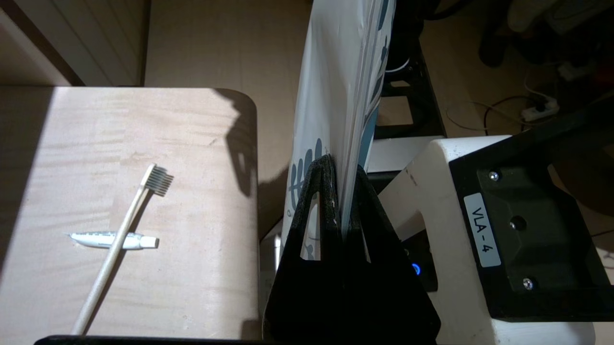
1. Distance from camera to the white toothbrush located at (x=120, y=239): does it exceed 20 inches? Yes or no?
No
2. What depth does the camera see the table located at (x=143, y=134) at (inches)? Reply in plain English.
Roughly 12.4 inches.
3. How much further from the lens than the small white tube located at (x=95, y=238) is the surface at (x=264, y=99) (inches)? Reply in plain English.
The gap is 36.8 inches.
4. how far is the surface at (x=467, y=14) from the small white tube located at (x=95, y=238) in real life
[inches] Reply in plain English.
approx 67.7 inches
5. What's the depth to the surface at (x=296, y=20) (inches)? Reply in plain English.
Close to 53.9 inches.
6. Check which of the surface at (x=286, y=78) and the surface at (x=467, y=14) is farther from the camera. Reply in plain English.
The surface at (x=467, y=14) is further away.
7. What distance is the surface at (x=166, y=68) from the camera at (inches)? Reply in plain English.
Looks like 47.1 inches.
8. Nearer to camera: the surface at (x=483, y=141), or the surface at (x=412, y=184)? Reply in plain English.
Looks like the surface at (x=483, y=141).
